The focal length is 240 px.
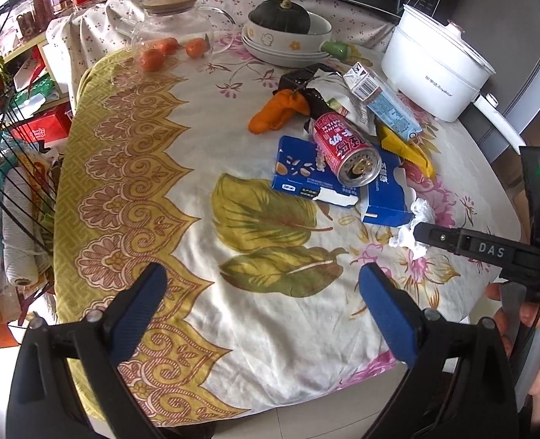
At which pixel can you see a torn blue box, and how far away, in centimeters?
(311,177), 22.7 centimeters

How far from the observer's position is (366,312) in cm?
20.2

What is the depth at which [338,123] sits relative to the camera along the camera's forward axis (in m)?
0.22

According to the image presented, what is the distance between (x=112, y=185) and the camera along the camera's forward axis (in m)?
0.21

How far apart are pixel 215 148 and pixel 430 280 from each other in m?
0.29

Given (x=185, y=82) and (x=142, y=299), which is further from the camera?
(x=185, y=82)

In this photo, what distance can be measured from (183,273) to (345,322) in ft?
0.50

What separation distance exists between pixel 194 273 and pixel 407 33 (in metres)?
0.51

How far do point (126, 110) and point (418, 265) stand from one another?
41.8 cm

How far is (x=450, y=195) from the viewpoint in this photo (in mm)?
281

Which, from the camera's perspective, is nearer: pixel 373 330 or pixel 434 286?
pixel 373 330

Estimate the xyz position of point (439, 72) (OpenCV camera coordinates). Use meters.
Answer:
(0.303, -0.247, 0.274)

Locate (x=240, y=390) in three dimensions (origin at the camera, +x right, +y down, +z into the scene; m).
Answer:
(-0.022, 0.142, 0.158)

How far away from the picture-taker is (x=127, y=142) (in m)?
0.23

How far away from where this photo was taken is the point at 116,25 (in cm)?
28.1

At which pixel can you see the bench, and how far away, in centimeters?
[126, 188], 21.2 centimeters

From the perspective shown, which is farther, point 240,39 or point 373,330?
point 240,39

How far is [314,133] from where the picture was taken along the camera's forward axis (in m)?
0.24

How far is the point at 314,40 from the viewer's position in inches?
11.16
